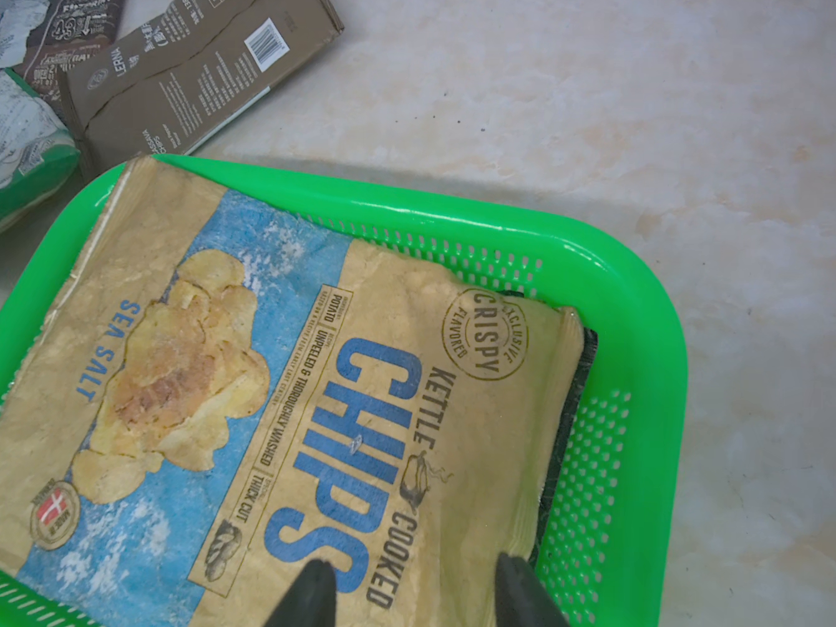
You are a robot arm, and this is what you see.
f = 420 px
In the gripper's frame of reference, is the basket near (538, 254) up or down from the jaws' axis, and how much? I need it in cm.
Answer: 2.3 centimetres up
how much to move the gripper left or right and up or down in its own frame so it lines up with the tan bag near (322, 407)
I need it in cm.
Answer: 4.9 centimetres to the left, 4.1 centimetres down
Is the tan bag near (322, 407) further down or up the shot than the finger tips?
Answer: up
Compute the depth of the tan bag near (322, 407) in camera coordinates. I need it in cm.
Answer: approx. 21.1 centimetres
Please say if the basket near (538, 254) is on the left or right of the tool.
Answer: right
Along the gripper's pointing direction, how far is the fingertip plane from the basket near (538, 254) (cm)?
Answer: approx. 14.4 centimetres
